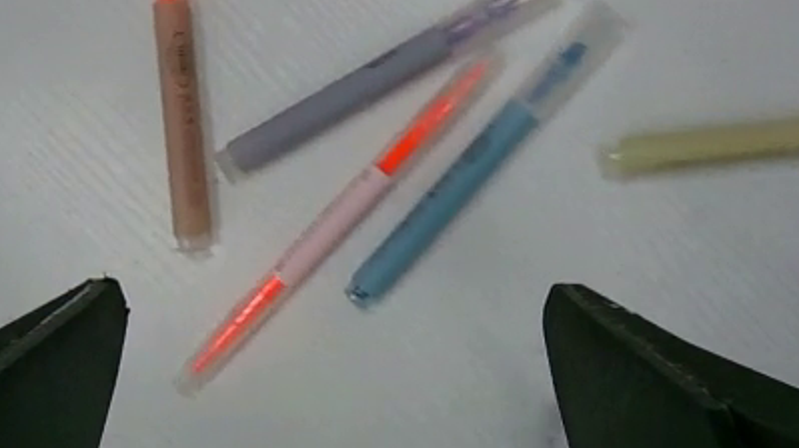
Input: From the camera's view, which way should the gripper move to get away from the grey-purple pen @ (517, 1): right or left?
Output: Left
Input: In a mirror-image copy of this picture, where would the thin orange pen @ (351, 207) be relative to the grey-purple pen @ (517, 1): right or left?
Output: Right
